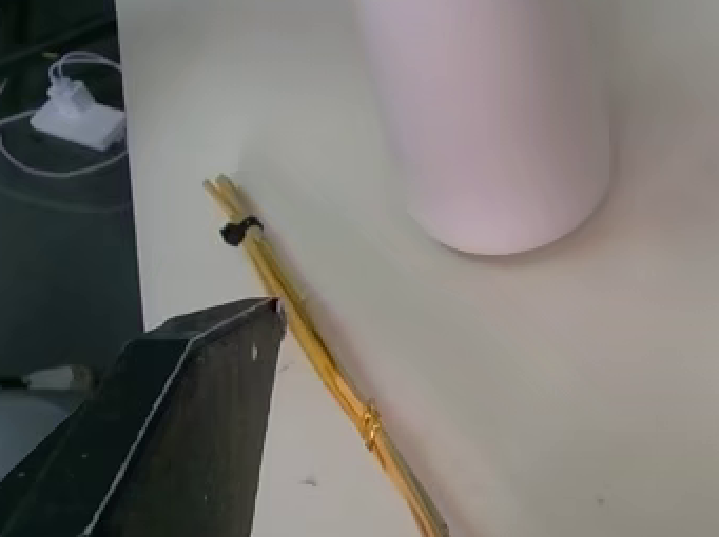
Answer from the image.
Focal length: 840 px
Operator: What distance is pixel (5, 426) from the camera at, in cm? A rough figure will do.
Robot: 47 cm
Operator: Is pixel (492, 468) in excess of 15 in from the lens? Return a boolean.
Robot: False
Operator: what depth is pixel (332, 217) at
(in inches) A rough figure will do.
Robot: 13 in
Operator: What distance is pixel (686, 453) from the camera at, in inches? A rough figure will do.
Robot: 9 in
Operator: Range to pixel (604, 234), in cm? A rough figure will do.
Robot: 29 cm
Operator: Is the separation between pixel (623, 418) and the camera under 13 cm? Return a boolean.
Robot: False
